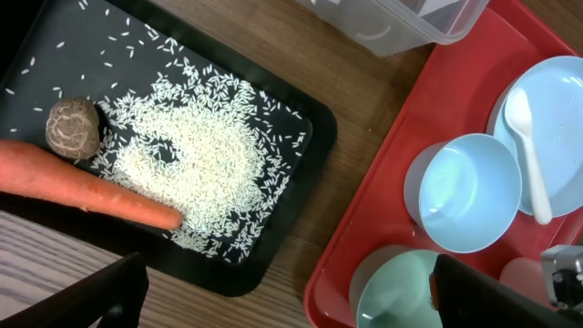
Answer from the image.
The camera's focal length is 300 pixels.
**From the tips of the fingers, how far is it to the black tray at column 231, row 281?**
21.1 centimetres

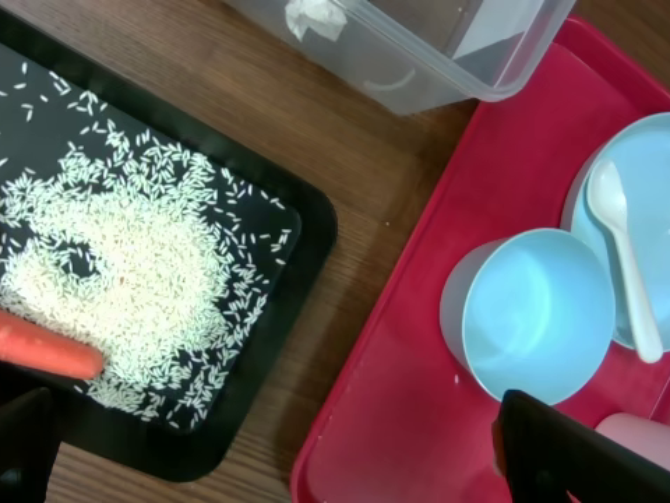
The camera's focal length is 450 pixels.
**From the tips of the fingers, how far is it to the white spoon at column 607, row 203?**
35.2 centimetres

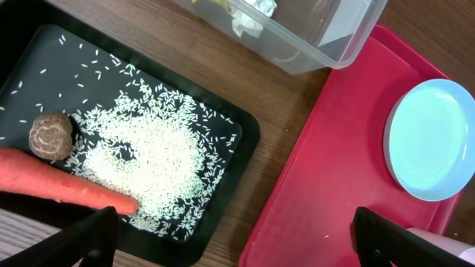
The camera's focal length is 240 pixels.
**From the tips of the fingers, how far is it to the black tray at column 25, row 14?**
28.7 centimetres

